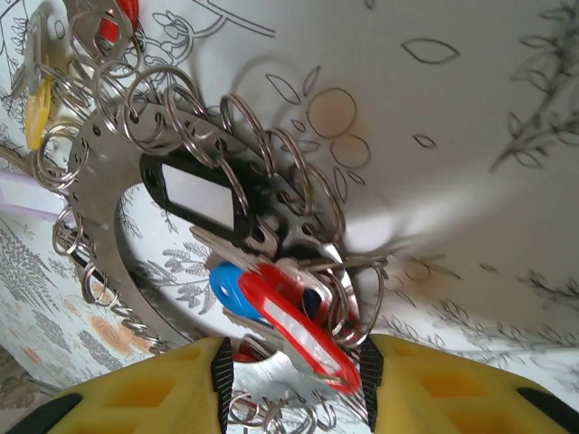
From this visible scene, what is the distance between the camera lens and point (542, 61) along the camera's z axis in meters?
0.058

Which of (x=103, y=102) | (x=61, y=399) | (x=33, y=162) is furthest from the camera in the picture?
(x=33, y=162)

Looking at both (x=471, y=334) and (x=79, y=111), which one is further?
(x=79, y=111)

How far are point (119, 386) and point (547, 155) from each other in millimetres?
92

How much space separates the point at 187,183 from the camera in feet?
0.351

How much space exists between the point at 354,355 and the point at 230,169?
68mm

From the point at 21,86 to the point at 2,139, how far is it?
52 mm

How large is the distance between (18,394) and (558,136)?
884 mm

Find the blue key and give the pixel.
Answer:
[231,286]

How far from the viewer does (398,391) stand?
0.064 m

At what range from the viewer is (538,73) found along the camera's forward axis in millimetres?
59

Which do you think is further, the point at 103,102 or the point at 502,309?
the point at 103,102

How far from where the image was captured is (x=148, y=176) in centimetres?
11.8

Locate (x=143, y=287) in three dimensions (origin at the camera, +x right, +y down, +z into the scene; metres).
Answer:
(-0.077, 0.037, 0.183)

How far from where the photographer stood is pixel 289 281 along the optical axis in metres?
0.105

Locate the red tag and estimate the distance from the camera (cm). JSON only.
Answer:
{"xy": [298, 330], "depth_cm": 10.3}

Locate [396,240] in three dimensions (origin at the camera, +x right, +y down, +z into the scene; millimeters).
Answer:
(27, 6, 91)

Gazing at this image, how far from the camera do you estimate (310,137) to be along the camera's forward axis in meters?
0.088

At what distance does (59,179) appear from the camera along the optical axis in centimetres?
15.6
